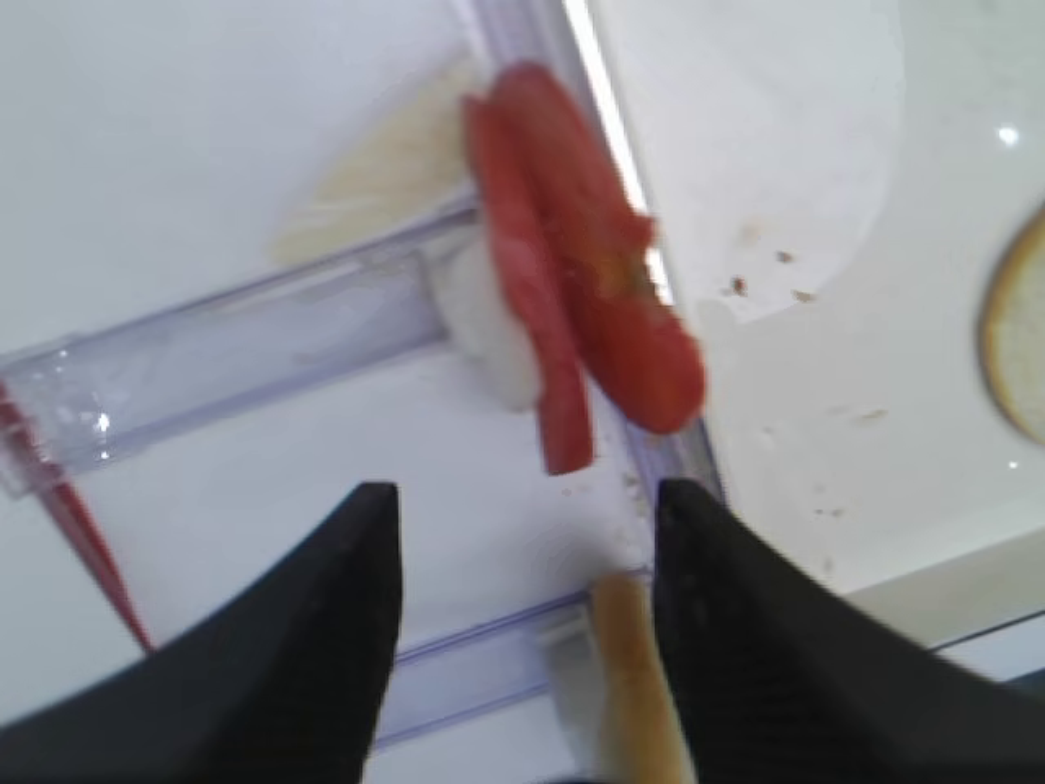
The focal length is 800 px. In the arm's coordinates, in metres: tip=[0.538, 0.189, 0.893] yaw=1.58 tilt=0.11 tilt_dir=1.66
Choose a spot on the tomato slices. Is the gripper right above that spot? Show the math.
Tomato slices: pixel (580, 335)
Where the gripper would land: (492, 371)
Offset right in the picture ≈ 0.021 m
Offset up in the picture ≈ 0.007 m
Picture right, in the arm's axes = (cos(yaw), sin(yaw)) = (cos(1.58), sin(1.58)) = (-0.009, 1.000)
Picture up, in the arm's axes = (-sin(yaw), cos(yaw)) = (-1.000, -0.009)
Move = offset right × picture right + offset up × picture up = 0.021 × (-0.009, 1.000) + 0.007 × (-1.000, -0.009) = (-0.007, 0.021) m
New position = tip + move = (0.538, 0.189) + (-0.007, 0.021) = (0.531, 0.210) m
Length of the move = √((-0.007)² + 0.021²) = 0.022 m
Lined up (within 0.02 m)? 0.022 ≥ 0.02, so no
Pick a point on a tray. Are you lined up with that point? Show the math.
Tray: pixel (768, 213)
Where the gripper would land: (492, 371)
Offset right in the picture ≈ 0.082 m
Offset up in the picture ≈ 0.025 m
Picture right, in the arm's axes = (cos(yaw), sin(yaw)) = (cos(1.58), sin(1.58)) = (-0.009, 1.000)
Picture up, in the arm's axes = (-sin(yaw), cos(yaw)) = (-1.000, -0.009)
Move = offset right × picture right + offset up × picture up = 0.082 × (-0.009, 1.000) + 0.025 × (-1.000, -0.009) = (-0.026, 0.082) m
New position = tip + move = (0.538, 0.189) + (-0.026, 0.082) = (0.512, 0.271) m
Length of the move = √((-0.026)² + 0.082²) = 0.086 m
Lined up (within 0.02 m)? 0.086 ≥ 0.02, so no
